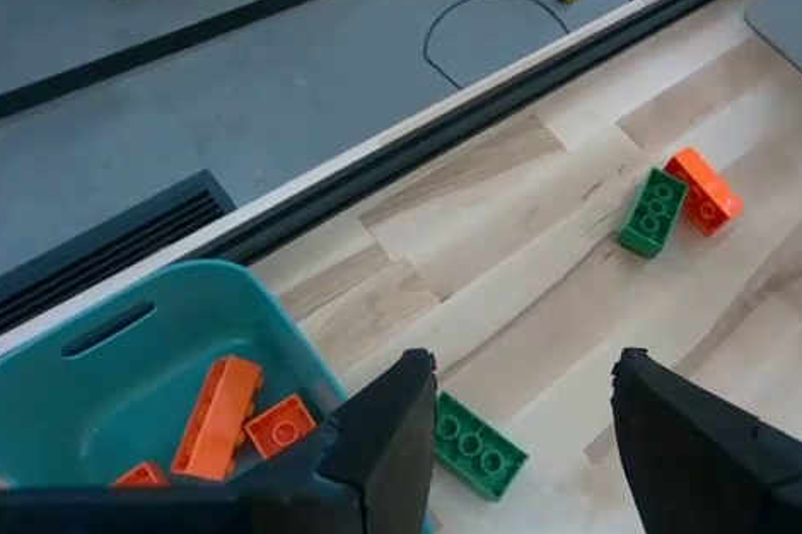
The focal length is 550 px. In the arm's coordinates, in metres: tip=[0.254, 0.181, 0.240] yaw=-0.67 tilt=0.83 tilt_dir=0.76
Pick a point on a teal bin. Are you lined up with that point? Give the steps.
Teal bin: pixel (70, 413)
Going straight down, the gripper lands at: (434, 494)
Offset right in the picture ≈ -0.199 m
Offset up in the picture ≈ 0.035 m
Picture right, in the arm's axes = (cos(yaw), sin(yaw)) = (cos(-0.67), sin(-0.67)) = (0.784, -0.621)
Picture up, in the arm's axes = (-sin(yaw), cos(yaw)) = (0.621, 0.784)
Move = offset right × picture right + offset up × picture up = -0.199 × (0.784, -0.621) + 0.035 × (0.621, 0.784) = (-0.134, 0.151) m
Goal = tip + move = (0.254, 0.181) + (-0.134, 0.151) = (0.120, 0.332) m
Distance to move = √((-0.134)² + 0.151²) = 0.202 m
Lined up (within 0.02 m)? 0.202 ≥ 0.02, so no
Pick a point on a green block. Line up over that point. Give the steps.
Green block: pixel (476, 452)
Going straight down, the gripper lands at: (434, 494)
Offset right in the picture ≈ 0.022 m
Offset up in the picture ≈ 0.020 m
Picture right, in the arm's axes = (cos(yaw), sin(yaw)) = (cos(-0.67), sin(-0.67)) = (0.784, -0.621)
Picture up, in the arm's axes = (-sin(yaw), cos(yaw)) = (0.621, 0.784)
Move = offset right × picture right + offset up × picture up = 0.022 × (0.784, -0.621) + 0.020 × (0.621, 0.784) = (0.030, 0.002) m
Goal = tip + move = (0.254, 0.181) + (0.030, 0.002) = (0.284, 0.183) m
Distance to move = √(0.030² + 0.002²) = 0.030 m
Already lined up (within 0.02 m)? 0.030 ≥ 0.02, so no
